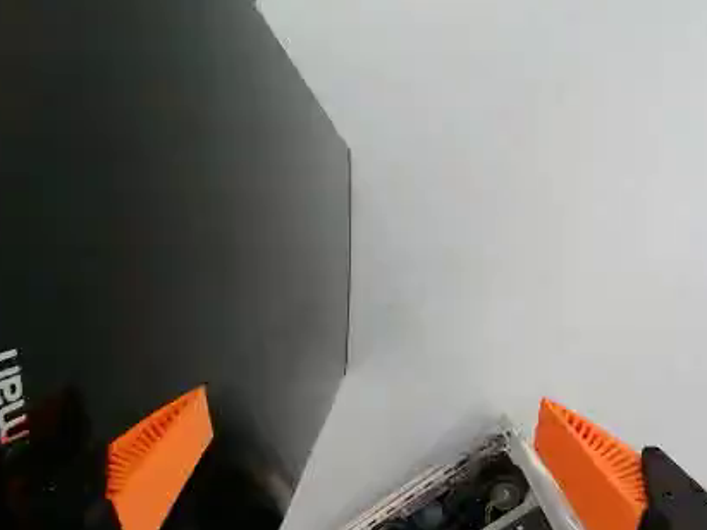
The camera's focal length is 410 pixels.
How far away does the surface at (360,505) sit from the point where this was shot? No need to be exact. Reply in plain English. 902 millimetres from the camera.
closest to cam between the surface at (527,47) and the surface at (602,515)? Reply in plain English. The surface at (602,515) sits closer.
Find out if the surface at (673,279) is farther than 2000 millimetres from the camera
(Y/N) N
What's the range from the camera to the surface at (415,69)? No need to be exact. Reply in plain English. I'd say 832 millimetres.
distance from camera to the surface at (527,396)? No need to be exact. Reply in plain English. Around 840 millimetres.
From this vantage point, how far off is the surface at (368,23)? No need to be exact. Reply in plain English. Roughly 838 millimetres from the viewpoint.
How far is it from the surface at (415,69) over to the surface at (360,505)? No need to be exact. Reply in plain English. Around 940 millimetres, point to point.
